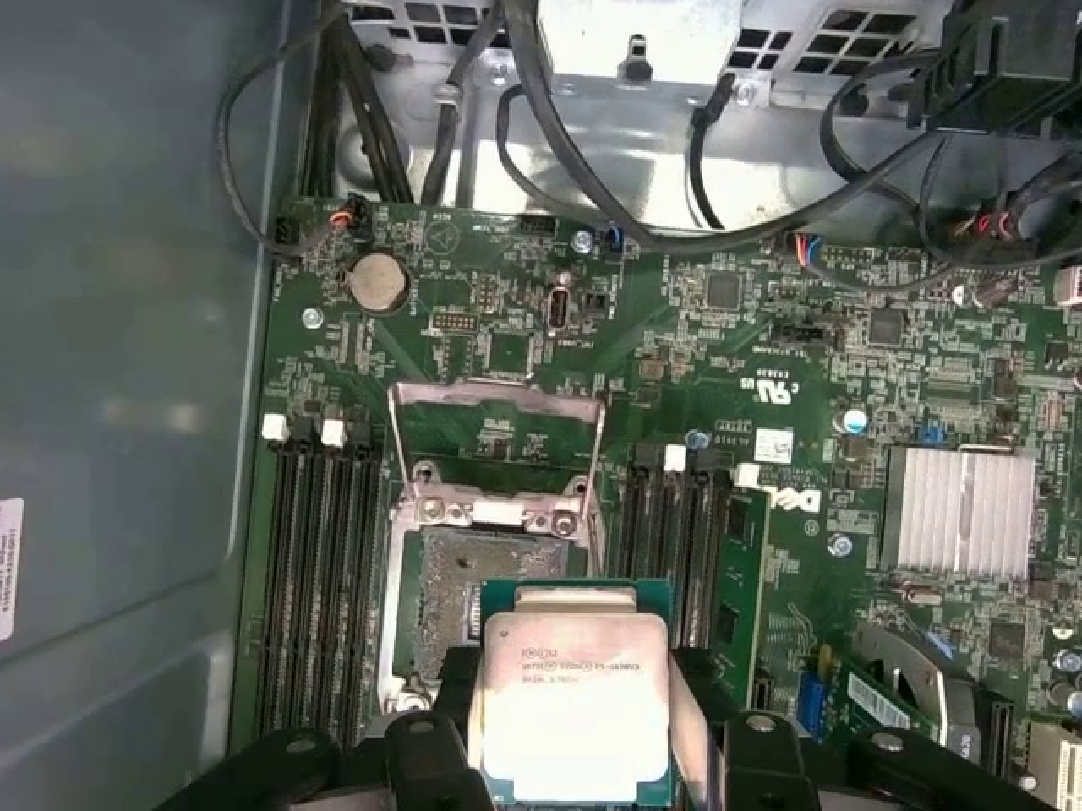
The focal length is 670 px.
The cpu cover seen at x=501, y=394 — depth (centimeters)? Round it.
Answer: 24 centimeters
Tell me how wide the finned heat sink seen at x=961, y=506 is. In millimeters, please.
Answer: 48 millimeters
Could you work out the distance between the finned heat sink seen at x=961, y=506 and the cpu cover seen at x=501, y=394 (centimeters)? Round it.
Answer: 16 centimeters
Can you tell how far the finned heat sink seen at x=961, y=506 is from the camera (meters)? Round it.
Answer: 0.22 meters
